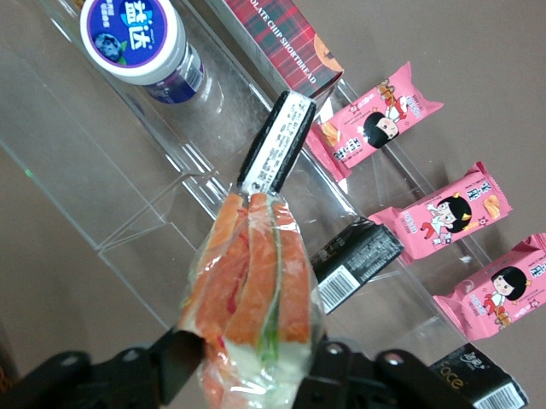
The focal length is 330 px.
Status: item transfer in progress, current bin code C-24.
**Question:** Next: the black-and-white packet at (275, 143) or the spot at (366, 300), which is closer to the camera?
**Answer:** the black-and-white packet at (275, 143)

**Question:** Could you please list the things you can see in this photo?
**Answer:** There is a wrapped sandwich, three pink snack packets, several black packages with barcodes, a blue-and-white bottle, a plaid box, a clear plastic tray and a black gripper.

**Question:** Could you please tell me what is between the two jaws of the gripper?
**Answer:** The wrapped sandwich

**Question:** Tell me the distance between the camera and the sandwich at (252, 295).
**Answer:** 5.3 inches

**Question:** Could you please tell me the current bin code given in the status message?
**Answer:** The current bin code is C-24.

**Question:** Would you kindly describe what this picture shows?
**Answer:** A black gripper is positioned at a plastic-wrapped sandwich above a clear tray, with assorted packaged snacks around it on a grey surface.

